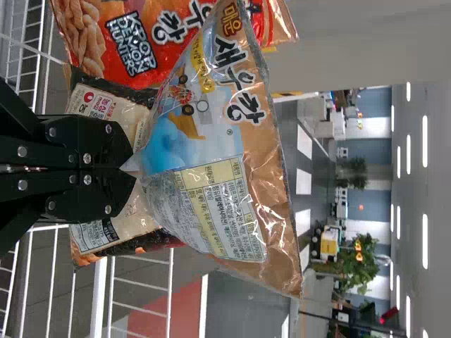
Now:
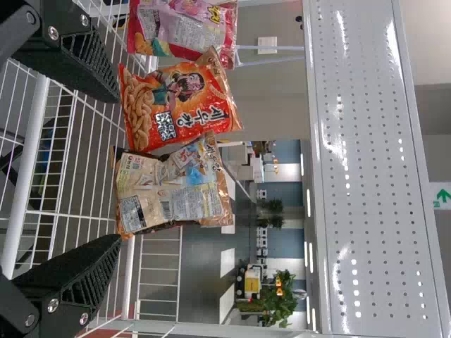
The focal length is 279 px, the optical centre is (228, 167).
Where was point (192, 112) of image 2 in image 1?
[182, 8]
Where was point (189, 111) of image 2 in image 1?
[174, 7]
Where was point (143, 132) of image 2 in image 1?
[93, 62]
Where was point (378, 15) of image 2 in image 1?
out of view
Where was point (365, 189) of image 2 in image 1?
out of view
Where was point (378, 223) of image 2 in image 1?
out of view
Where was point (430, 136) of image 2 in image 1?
out of view
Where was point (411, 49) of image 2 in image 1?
out of view
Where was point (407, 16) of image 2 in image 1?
out of view
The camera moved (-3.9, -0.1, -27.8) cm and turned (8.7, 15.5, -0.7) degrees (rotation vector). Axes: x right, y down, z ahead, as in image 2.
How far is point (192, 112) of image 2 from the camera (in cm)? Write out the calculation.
In image 1: (182, 8)
Lens distortion: small
Without the rotation = (182, 8) rotated by (-8.7, -15.5, 0.7) degrees = (107, 49)
Parallax in x = 107 - 192 = -85 px
Pixels from centre = 107 - 228 = -121 px
Depth = (focal length × move right - pixels from centre × move ahead) / parallax = (279 × (-3.9) - (-121) × (-27.8)) / (-85) = (-1088.1 - 3363.8) / (-85) = -4451.9 / (-85) = 52.4 cm
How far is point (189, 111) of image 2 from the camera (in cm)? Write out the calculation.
In image 1: (174, 7)
Lens distortion: small
Without the rotation = (174, 7) rotated by (-8.7, -15.5, 0.7) degrees = (98, 47)
Parallax in x = 98 - 189 = -91 px
Pixels from centre = 98 - 228 = -130 px
Depth = (focal length × move right - pixels from centre × move ahead) / parallax = (279 × (-3.9) - (-130) × (-27.8)) / (-91) = (-1088.1 - 3614) / (-91) = -4702.1 / (-91) = 51.7 cm
